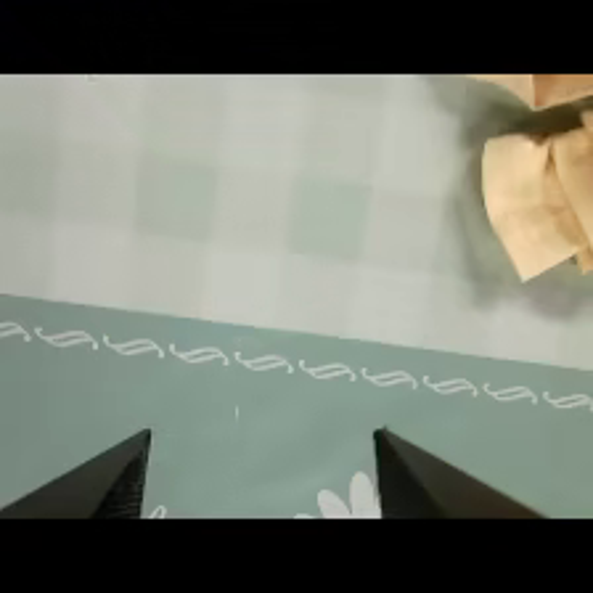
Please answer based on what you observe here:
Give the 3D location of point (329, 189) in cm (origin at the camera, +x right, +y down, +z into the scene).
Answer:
(3.8, -7.3, 31.6)

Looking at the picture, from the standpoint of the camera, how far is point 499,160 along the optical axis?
30.4cm

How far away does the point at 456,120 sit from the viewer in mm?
311

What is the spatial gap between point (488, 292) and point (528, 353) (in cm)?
4.4

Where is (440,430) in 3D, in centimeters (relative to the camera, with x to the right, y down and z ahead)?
(10.6, 5.8, 35.0)

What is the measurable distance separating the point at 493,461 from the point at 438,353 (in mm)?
76

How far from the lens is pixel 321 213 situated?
319 millimetres

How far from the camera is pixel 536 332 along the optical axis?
0.339m

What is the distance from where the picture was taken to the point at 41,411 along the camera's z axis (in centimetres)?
33.7

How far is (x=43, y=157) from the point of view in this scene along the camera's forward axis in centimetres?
30.5

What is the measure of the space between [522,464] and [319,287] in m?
0.162

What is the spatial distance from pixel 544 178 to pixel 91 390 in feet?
0.852

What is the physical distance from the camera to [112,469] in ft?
0.518

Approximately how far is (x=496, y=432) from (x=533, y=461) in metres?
0.030

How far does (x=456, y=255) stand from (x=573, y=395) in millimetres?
109

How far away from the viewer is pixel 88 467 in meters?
0.159

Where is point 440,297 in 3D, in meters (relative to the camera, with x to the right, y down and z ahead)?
(0.101, -0.017, 0.333)

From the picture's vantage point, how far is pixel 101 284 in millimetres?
323
